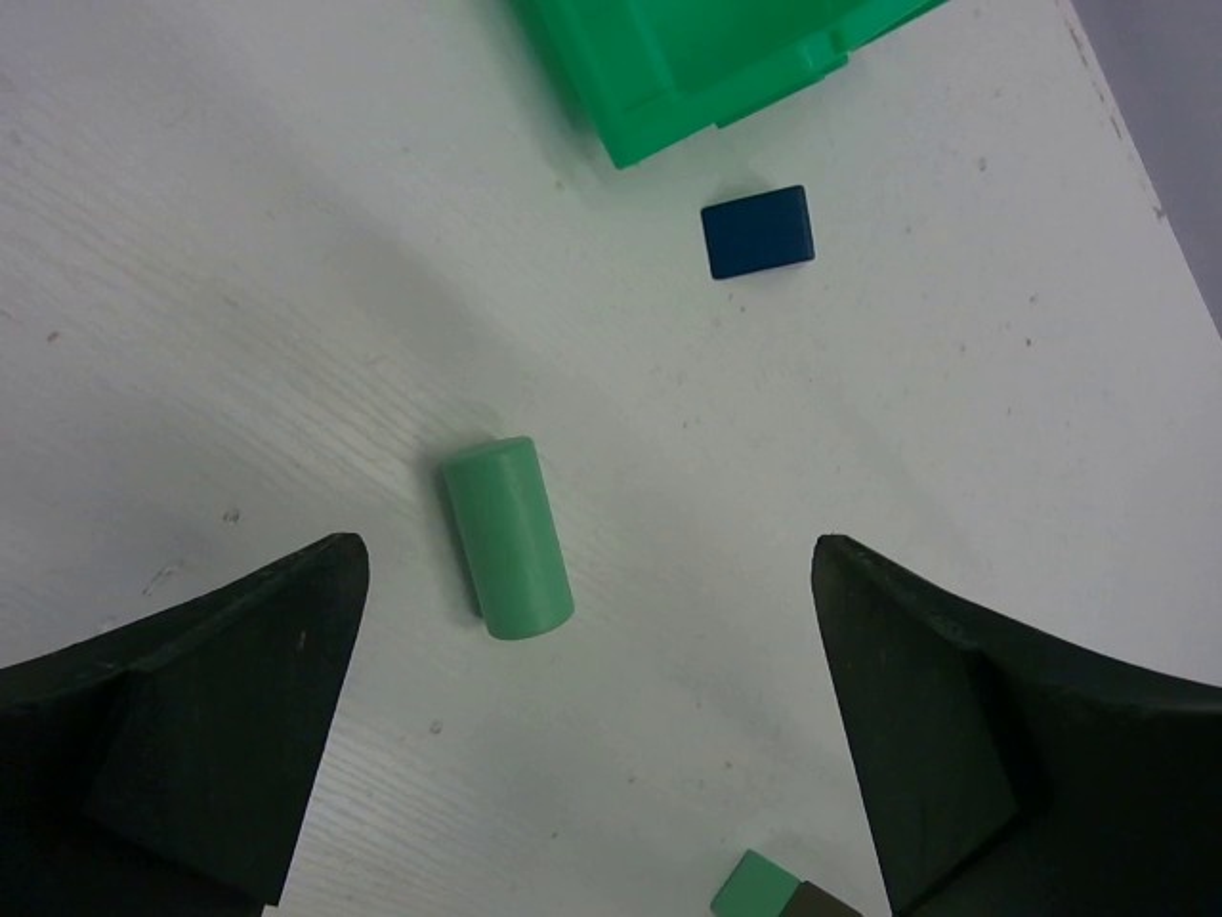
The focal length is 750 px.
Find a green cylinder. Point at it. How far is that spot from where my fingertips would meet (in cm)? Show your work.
Where the fingertips would meet: at (581, 587), depth ≈ 14.8 cm
Green cylinder: at (510, 537), depth ≈ 22.3 cm
Forward = object depth - fingertip depth = 22.3 - 14.8 = 7.5 cm
Right of the fingertips ≈ -2.5 cm
Down from the fingertips ≈ -0.3 cm
Total distance = √(forward² + right² + down²) = √(7.5² + (-2.5)² + (-0.3)²) = 7.9 cm
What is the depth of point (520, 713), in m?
0.25
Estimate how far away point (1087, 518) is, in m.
0.49
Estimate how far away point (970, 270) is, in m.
0.41
